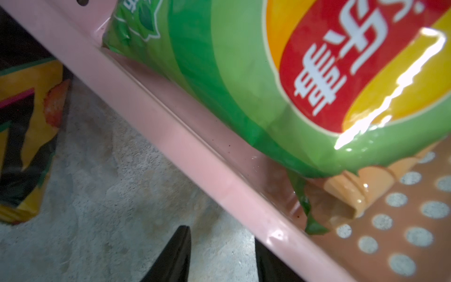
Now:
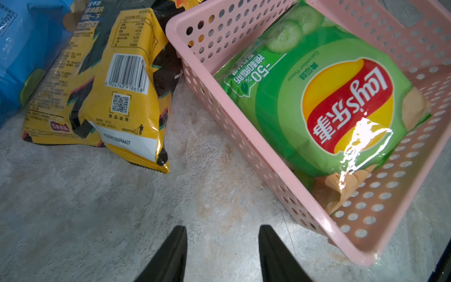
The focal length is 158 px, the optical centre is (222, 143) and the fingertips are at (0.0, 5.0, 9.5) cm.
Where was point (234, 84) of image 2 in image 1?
[127, 14]
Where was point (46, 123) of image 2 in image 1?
out of view
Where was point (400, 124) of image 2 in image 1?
out of view
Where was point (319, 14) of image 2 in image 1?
out of view
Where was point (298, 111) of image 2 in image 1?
[259, 45]
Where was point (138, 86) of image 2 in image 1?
out of view
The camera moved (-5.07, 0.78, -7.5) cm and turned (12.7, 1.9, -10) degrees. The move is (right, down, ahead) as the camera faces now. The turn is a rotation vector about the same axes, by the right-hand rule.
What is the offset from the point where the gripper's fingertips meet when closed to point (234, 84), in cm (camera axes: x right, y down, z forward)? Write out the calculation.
Same point in image 1: (127, 14)
Lens distortion: small
With the camera's turn undone = (127, 14) rotated by (-12.7, -1.9, 10) degrees = (152, 50)
Shift in x = 152 - 234 = -82 px
Pixels from centre = 152 - 222 = -70 px
Depth = (focal length * move right - pixels from centre * move ahead) / shift = (158 * (-5.07) - (-70) * (-7.5)) / (-82) = (-801.06 - 525) / (-82) = -1326.06 / (-82) = 16.2 cm
Right of the camera: about 1.2 cm
Down from the camera: about -5.7 cm
Offset = (right, down, depth) - fingertips = (1.2, -5.7, 16.2) - (0.0, 5.0, 9.5) = (1.2, -10.7, 6.7) cm
Is that point where the fingertips would close? no
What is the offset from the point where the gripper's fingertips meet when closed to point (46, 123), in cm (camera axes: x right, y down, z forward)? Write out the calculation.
Same point in image 1: out of view, so can't triangulate
Depth: about 14.9 cm
Right of the camera = (x - centre x) * depth / focal length = (46 - 222) * 14.9 / 158 = -16.6 cm
Down from the camera = (y - centre y) * depth / focal length = (123 - 143) * 14.9 / 158 = -1.9 cm
Offset = (right, down, depth) - fingertips = (-16.6, -1.9, 14.9) - (0.0, 5.0, 9.5) = (-16.6, -6.9, 5.4) cm
Is that point where the fingertips would close? no
